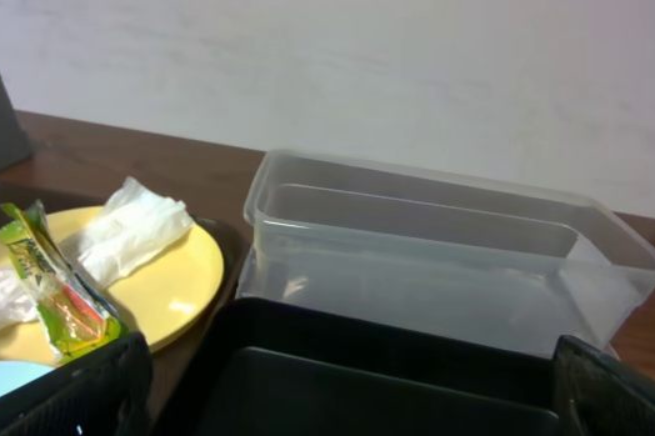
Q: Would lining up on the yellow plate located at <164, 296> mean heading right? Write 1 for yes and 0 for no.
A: 0
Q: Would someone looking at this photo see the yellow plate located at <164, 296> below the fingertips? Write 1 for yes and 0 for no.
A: 0
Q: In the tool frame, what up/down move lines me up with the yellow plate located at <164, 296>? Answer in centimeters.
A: Down by 12 centimeters
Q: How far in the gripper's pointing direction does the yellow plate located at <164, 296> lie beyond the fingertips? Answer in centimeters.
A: About 20 centimeters
